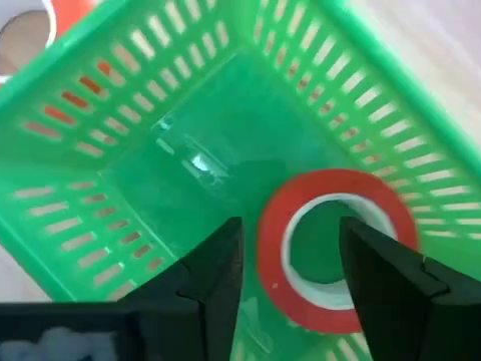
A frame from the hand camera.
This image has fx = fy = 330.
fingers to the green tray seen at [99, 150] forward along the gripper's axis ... 33 millimeters.
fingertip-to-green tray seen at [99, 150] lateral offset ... Left by 80 millimeters.
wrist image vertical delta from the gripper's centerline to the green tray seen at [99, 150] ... Up by 20 millimeters.
